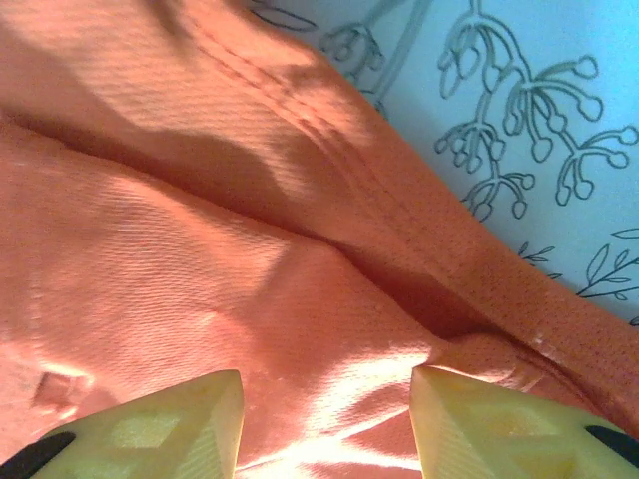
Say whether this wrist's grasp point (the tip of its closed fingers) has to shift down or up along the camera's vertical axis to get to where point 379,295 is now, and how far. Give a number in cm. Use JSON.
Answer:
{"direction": "up", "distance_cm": 2.3}

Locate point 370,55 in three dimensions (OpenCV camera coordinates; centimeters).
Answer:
(0.9, -3.3, 6.9)

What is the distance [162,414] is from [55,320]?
50 mm

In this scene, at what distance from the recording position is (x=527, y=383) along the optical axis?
0.282ft

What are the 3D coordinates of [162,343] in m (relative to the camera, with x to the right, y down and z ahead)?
(-0.043, 0.028, 0.103)

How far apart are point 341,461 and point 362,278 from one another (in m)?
0.071

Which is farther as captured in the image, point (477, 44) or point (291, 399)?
point (291, 399)

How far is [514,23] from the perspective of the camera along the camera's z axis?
2.37 inches

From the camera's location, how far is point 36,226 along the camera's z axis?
0.092m

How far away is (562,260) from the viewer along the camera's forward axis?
77mm

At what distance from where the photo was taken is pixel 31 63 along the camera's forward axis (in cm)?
7.8

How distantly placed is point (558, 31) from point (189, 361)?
0.355 ft

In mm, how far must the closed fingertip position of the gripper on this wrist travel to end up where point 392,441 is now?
35

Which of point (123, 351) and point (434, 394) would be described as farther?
point (123, 351)

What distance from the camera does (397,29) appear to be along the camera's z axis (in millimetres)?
65

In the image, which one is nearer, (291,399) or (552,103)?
(552,103)

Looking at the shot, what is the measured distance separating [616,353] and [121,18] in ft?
0.389

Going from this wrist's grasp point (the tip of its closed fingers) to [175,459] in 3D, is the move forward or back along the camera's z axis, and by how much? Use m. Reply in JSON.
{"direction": "back", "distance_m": 0.037}

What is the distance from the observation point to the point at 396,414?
103 millimetres

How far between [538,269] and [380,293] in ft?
0.108

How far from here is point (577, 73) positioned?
0.200 feet

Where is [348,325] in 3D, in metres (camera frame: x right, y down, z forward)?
(0.006, 0.019, 0.088)

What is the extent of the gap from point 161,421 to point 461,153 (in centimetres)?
7.4

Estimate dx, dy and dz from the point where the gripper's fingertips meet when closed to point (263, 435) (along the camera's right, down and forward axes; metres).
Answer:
(-0.019, 0.023, 0.022)

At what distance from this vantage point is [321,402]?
10.0 cm
